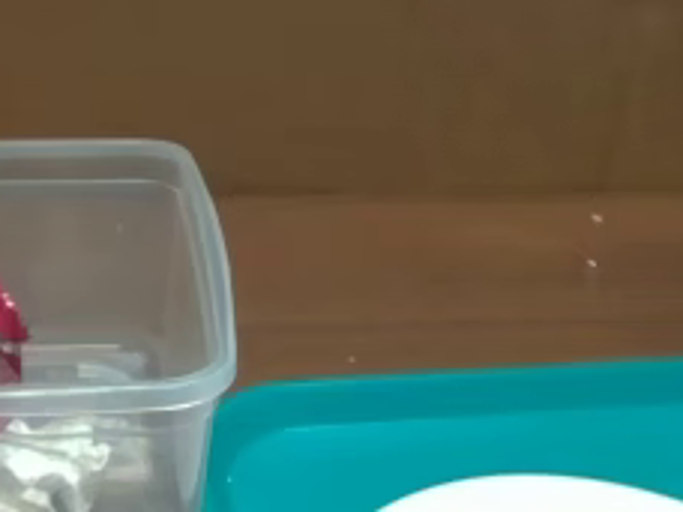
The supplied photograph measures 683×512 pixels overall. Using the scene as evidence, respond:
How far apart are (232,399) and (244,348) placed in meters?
0.070

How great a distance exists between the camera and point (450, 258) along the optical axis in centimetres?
57.2

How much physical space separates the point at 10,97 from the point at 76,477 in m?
0.383

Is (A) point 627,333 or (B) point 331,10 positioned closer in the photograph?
(A) point 627,333

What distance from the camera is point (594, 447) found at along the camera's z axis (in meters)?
0.412

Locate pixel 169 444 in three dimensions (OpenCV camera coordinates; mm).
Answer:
(-46, 50, 251)

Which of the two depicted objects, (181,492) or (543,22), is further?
(543,22)

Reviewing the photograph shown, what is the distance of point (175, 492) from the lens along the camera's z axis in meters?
0.263

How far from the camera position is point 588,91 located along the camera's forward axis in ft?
2.103

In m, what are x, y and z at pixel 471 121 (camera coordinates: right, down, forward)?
(0.078, -0.083, 0.635)

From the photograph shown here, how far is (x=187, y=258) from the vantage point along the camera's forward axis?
0.337m

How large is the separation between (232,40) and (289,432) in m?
0.275

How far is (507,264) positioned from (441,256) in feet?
0.120

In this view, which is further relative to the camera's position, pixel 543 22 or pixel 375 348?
pixel 543 22

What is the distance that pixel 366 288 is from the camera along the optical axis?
1.735 feet

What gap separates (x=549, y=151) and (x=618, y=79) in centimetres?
5.8

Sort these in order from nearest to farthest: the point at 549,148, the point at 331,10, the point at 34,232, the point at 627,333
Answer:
the point at 34,232
the point at 627,333
the point at 331,10
the point at 549,148

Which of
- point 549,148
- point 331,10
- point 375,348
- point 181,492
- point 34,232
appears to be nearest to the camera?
point 181,492

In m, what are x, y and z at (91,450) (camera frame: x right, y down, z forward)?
(-0.066, 0.052, 0.249)

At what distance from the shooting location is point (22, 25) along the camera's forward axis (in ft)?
1.833

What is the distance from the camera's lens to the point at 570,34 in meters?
0.621

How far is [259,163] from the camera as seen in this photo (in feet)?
2.040

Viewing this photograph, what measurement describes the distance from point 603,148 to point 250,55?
23.7cm
